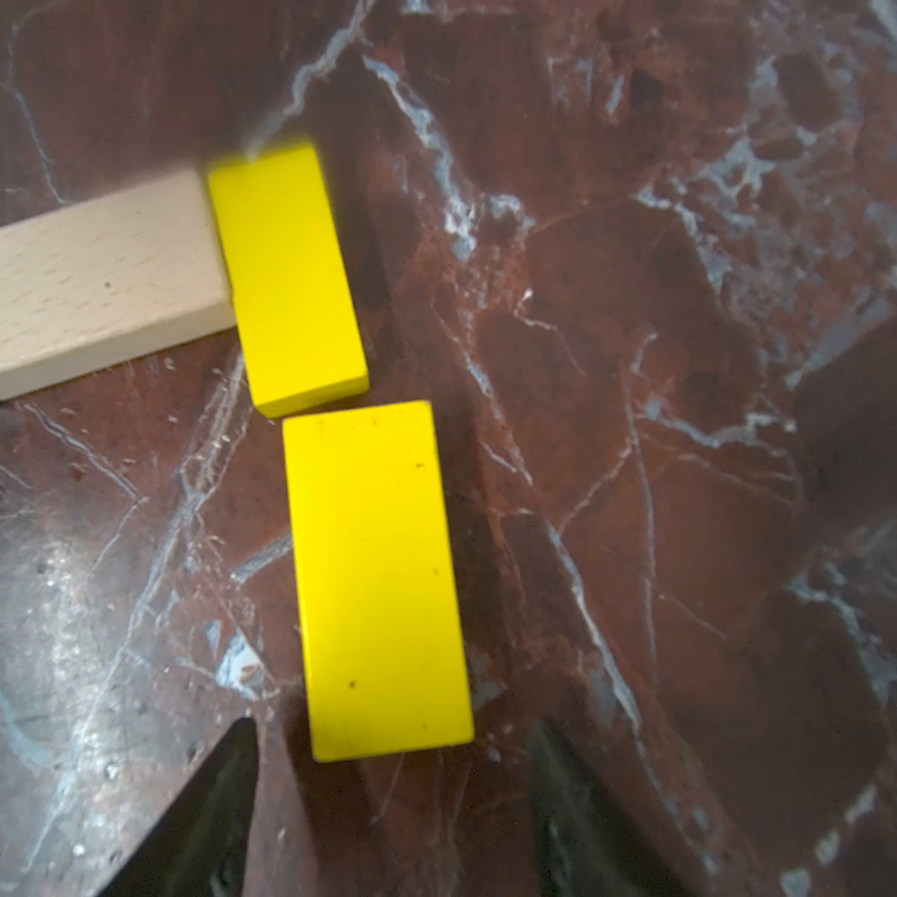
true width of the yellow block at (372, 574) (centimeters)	3.0
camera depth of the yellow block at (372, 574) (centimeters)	9.6
